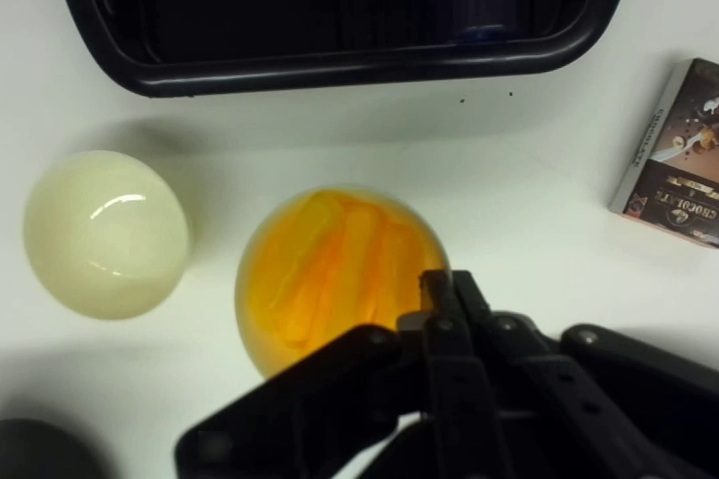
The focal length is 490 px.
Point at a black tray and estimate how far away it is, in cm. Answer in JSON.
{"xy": [174, 47], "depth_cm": 24.7}
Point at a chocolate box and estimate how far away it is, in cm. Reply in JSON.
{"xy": [709, 140], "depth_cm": 22.6}
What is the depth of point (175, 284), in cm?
24.1
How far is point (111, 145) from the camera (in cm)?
26.3
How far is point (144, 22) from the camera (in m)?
0.245
